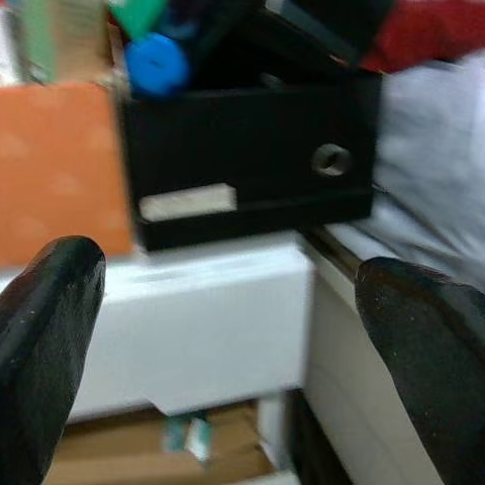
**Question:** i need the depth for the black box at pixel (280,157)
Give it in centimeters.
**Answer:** roughly 31.3 centimeters

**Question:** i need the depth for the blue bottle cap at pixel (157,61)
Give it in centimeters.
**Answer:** roughly 26.6 centimeters

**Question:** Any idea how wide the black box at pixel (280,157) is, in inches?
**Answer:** roughly 4.5 inches

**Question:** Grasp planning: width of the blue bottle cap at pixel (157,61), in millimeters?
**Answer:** roughly 40 millimeters

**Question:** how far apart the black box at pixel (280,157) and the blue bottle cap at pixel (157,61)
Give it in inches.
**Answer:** roughly 4.4 inches

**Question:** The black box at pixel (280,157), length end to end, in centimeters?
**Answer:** roughly 19.2 centimeters

